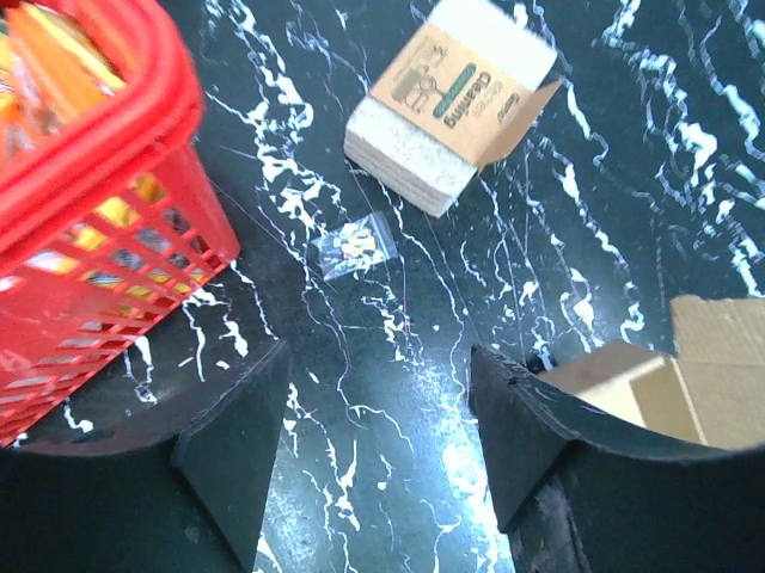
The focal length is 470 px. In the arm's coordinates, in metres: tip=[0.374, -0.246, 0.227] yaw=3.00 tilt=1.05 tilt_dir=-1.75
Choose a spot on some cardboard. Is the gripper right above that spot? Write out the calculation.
Cardboard: pixel (439, 84)
Where the gripper would land: (363, 366)
Offset right in the picture ~ 0.051 m
Offset up in the picture ~ 0.206 m
Picture right, in the arm's axes = (cos(yaw), sin(yaw)) = (cos(3.00), sin(3.00)) = (-0.990, 0.141)
Picture up, in the arm's axes = (-sin(yaw), cos(yaw)) = (-0.141, -0.990)
Move = offset right * picture right + offset up * picture up = 0.051 * (-0.990, 0.141) + 0.206 * (-0.141, -0.990) = (-0.080, -0.197) m
New position = tip + move = (0.374, -0.246) + (-0.080, -0.197) = (0.294, -0.443) m
Length of the move = sqrt((-0.080)**2 + (-0.197)**2) = 0.213 m
Lined up (within 0.02 m)? 0.213 >= 0.02, so no
